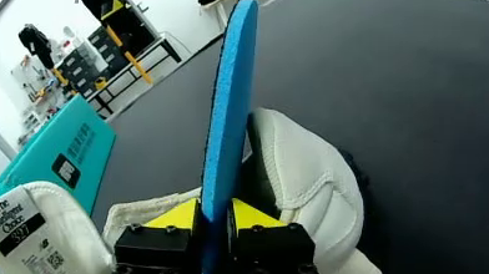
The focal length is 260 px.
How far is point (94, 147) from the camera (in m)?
0.547
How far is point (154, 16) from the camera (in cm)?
293.7
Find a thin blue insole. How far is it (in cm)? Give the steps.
Pixel: (230, 87)
Edge pixels: (208, 140), (244, 145)
Apparent span = √((244 - 208)² + (145 - 140)²) = 36 px
Real span ≈ 1.5 cm
Distance from the camera = focal length · real span / apparent span = 260 · 1.5 / 36 = 10.8 cm
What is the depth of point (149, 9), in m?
2.900
